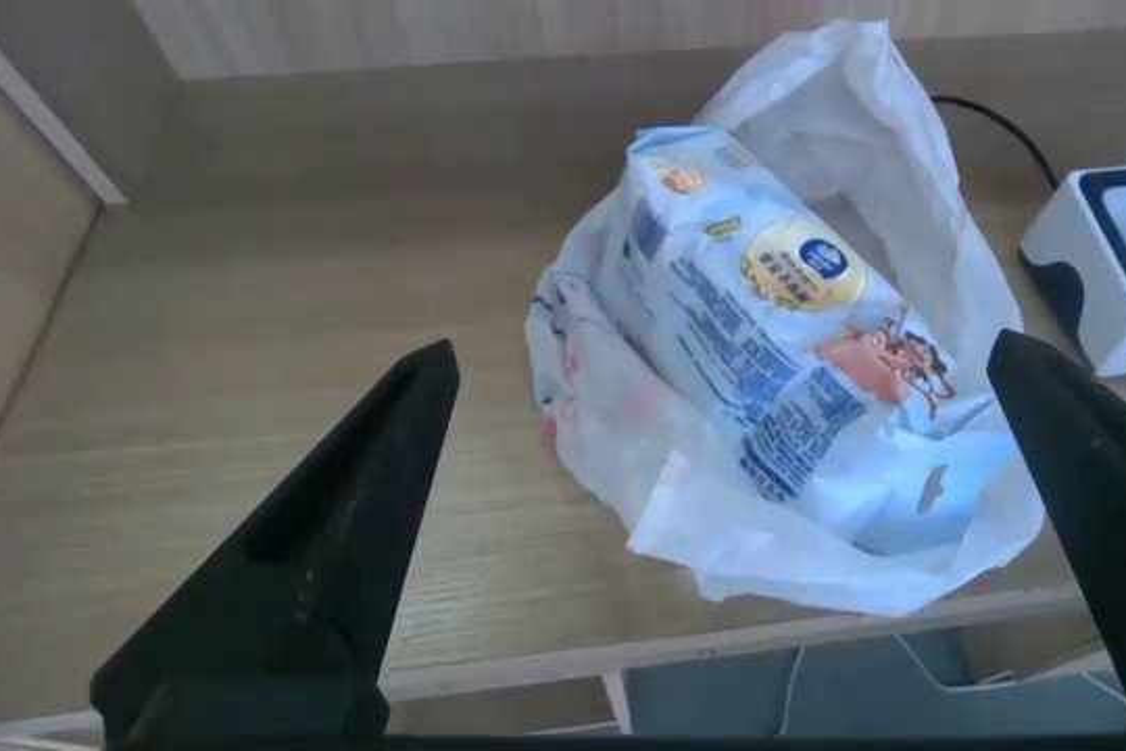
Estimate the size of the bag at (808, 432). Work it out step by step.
True span ≈ 24.6 cm
Edge pixels: (683, 128), (884, 614)
Span in the image = √((884 - 683)² + (614 - 128)²) = 526 px
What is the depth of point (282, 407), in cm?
36.7
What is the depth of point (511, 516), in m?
0.341
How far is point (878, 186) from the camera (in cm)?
42.2
